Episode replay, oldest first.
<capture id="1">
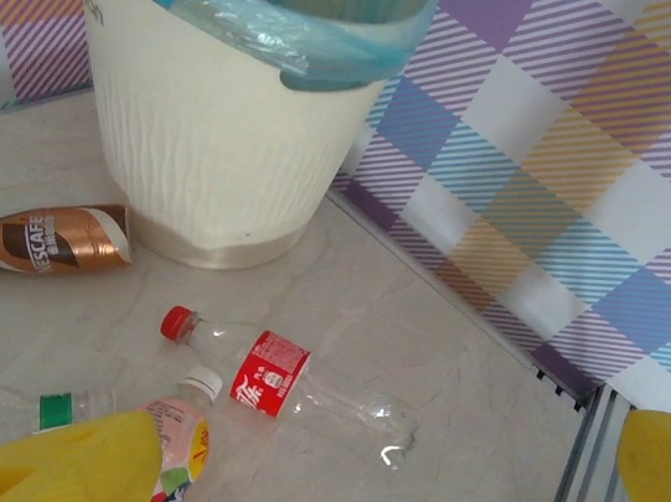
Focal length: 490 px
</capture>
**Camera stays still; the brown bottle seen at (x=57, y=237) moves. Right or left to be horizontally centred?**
right

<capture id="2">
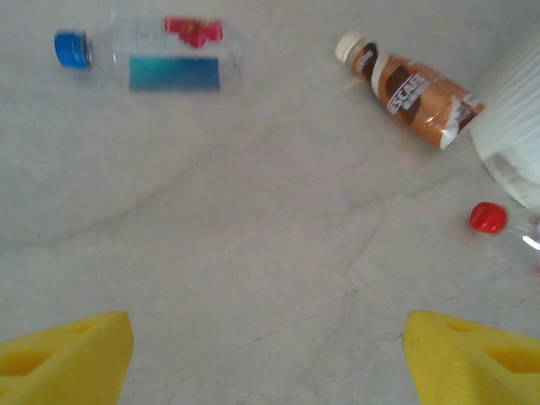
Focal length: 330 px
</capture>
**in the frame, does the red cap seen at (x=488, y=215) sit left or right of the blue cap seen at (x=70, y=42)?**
right

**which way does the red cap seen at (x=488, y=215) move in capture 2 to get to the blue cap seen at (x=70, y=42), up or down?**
up

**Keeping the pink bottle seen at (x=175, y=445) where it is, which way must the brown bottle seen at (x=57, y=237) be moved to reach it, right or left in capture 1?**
right

